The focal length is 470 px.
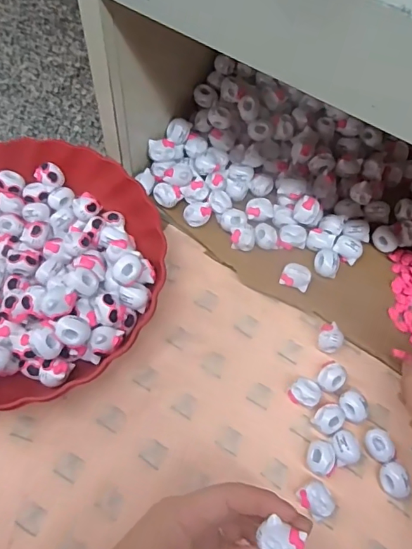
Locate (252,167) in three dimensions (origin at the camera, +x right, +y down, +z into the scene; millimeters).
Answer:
(46, -106, 458)

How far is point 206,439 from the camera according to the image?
37.7 cm

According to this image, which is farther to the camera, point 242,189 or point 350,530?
point 242,189

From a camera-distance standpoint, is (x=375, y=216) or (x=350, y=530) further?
(x=375, y=216)

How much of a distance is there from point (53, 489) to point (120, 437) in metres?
0.06

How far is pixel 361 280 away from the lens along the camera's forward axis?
17.00 inches

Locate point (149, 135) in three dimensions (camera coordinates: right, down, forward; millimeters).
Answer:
(-54, -133, 443)

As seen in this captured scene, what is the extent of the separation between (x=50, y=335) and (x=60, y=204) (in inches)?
5.89

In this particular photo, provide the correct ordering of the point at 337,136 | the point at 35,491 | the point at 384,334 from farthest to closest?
the point at 337,136 → the point at 384,334 → the point at 35,491

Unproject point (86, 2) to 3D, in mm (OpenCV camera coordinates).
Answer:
(-76, -174, 296)

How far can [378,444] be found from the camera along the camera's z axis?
367 millimetres

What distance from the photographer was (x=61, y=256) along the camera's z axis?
400mm

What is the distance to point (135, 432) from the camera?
14.83 inches

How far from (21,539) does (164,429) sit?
0.12m

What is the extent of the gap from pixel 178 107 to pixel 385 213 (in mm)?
228

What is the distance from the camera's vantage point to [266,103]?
0.47 meters

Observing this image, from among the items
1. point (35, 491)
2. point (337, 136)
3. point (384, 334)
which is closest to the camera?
point (35, 491)

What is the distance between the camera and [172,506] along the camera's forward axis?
0.28m

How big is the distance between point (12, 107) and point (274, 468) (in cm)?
46.7

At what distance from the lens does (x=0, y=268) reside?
16.06 inches

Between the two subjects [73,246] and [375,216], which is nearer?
[73,246]

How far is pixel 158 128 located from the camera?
44.8 centimetres
